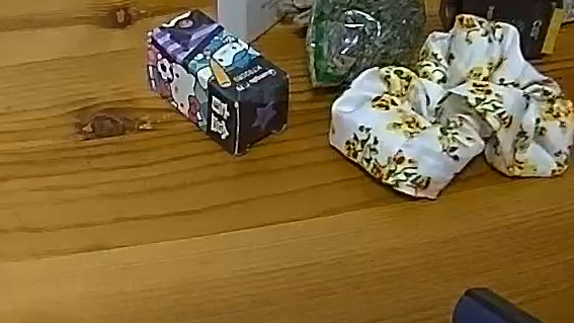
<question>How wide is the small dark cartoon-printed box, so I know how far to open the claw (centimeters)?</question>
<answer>3.3 centimetres</answer>
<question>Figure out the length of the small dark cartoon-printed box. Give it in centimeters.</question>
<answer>5.8 centimetres</answer>
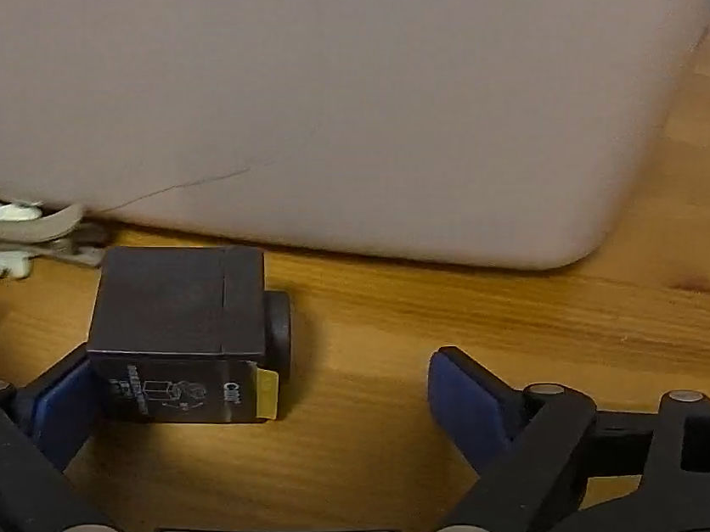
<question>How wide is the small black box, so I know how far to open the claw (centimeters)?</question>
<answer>4.2 centimetres</answer>
